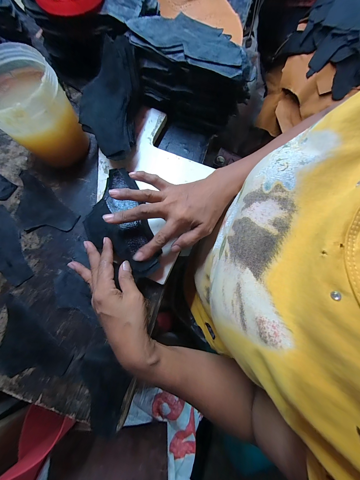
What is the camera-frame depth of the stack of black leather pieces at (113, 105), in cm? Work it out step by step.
Edges: (123, 35), (106, 157)
Actual size parallel to the image plane: about 20.6 cm
Size in the image = sqrt((123 - 106)^2 + (157 - 35)^2) = 123 px
Focal length: about 180 px
Distance = focal length * actual size / size in the image = 180 * 20.6 / 123 = 30.1 cm
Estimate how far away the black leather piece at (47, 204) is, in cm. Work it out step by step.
Edges: (19, 175), (73, 228)
Actual size parallel to the image plane: about 14.0 cm
Size in the image = sqrt((73 - 19)^2 + (228 - 175)^2) = 76 px
Distance = focal length * actual size / size in the image = 180 * 14.0 / 76 = 33.2 cm
